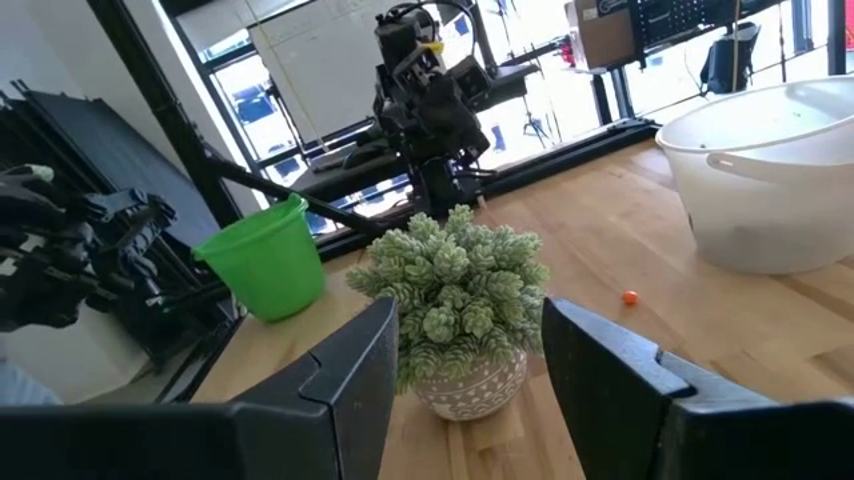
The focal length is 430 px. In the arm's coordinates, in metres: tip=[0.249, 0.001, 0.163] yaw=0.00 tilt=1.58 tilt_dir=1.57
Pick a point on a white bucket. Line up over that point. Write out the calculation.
White bucket: at (761, 147)
Spot straight below the gripper: below the picture
Offset right in the picture ~ 0.201 m
Offset up in the picture ~ 0.199 m
Picture right, in the arm's axes = (cos(yaw), sin(yaw)) = (cos(0.00), sin(0.00)) = (1.000, 0.000)
Picture up, in the arm's axes = (-sin(yaw), cos(yaw)) = (0.000, 1.000)
Move = offset right * picture right + offset up * picture up = 0.201 * (1.000, 0.000) + 0.199 * (0.000, 1.000) = (0.201, 0.199) m
New position = tip + move = (0.249, 0.001) + (0.201, 0.199) = (0.450, 0.200) m
Distance to move = sqrt(0.201**2 + 0.199**2) = 0.283 m
Lined up already (within 0.02 m)? 0.283 >= 0.02, so no
